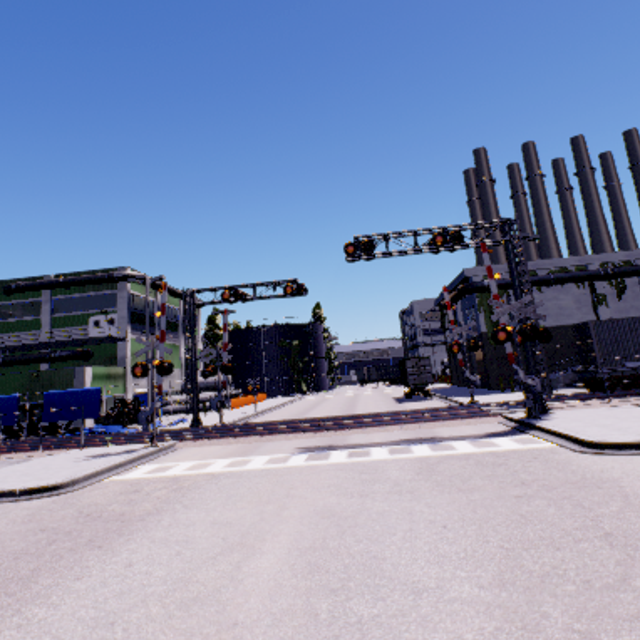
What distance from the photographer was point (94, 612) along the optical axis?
744 centimetres

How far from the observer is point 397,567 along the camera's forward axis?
26.7ft

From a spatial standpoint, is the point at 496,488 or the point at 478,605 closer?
the point at 478,605

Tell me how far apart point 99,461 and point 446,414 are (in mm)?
16357

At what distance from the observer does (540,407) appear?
24.4 metres

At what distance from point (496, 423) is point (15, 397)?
99.7 feet

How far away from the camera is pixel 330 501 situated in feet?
41.0

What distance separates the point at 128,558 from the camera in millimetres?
9612

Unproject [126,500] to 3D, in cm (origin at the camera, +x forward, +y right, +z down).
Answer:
(1475, -507, 458)

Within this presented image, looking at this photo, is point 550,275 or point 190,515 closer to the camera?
point 190,515

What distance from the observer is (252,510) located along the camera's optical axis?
12.4m

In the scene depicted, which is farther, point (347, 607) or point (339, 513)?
point (339, 513)

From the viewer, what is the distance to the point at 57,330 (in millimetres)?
53898

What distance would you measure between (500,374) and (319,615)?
1731 inches

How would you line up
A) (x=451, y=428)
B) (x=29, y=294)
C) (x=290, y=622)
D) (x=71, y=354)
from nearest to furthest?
(x=290, y=622), (x=451, y=428), (x=71, y=354), (x=29, y=294)

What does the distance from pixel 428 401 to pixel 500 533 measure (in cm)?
3699

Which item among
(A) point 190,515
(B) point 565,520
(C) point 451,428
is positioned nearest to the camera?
(B) point 565,520

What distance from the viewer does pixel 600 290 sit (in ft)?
155

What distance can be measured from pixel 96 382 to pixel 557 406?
120 ft

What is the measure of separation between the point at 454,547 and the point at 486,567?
3.15ft

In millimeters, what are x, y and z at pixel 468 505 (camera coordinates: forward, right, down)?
(11193, 2873, 3502)

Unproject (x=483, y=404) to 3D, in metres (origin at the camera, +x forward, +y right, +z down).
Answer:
(32.59, 9.48, 4.68)

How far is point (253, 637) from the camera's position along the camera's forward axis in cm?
638
